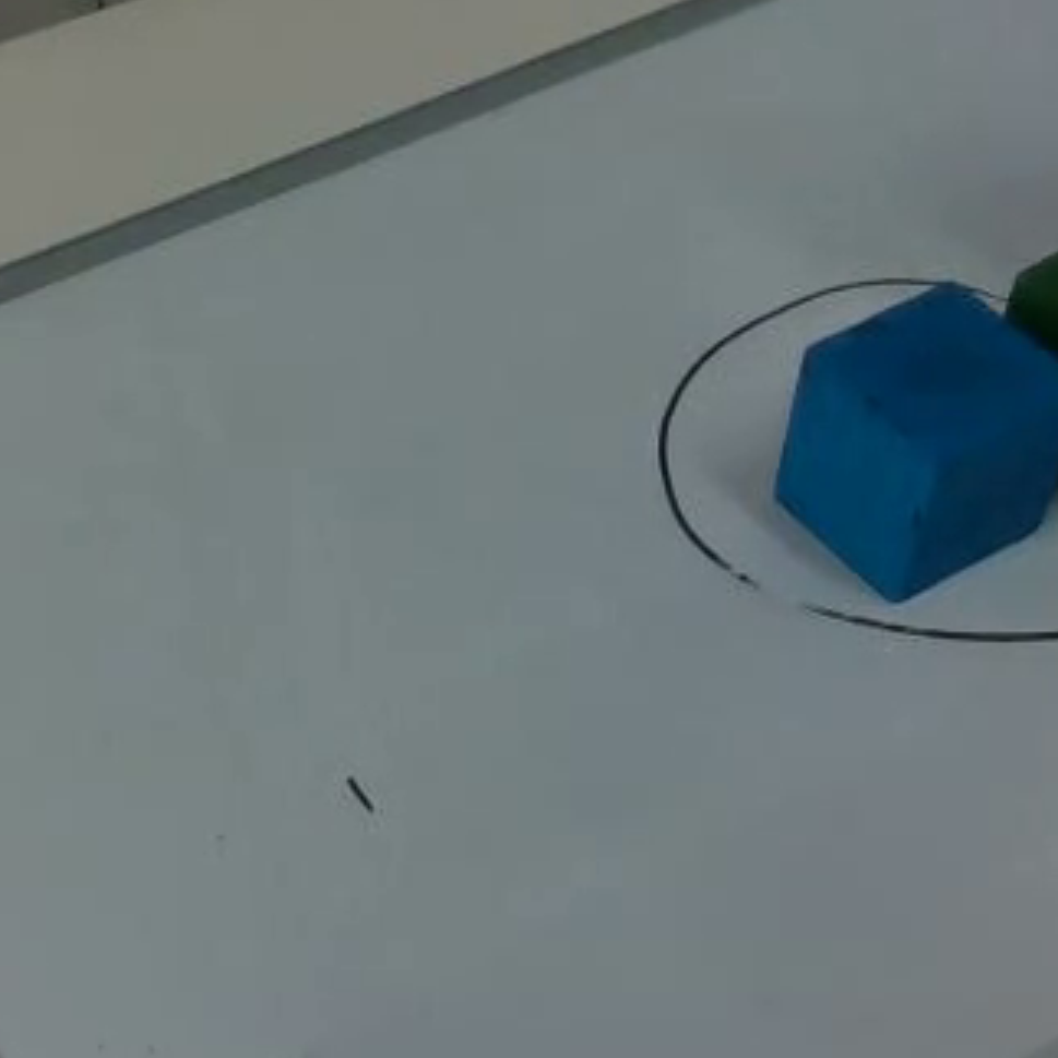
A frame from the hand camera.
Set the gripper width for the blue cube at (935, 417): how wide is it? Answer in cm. around 7 centimetres
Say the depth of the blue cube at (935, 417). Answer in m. around 0.48 metres
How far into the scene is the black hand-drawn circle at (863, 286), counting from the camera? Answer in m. around 0.60 metres
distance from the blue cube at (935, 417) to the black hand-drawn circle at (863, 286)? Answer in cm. around 13 centimetres
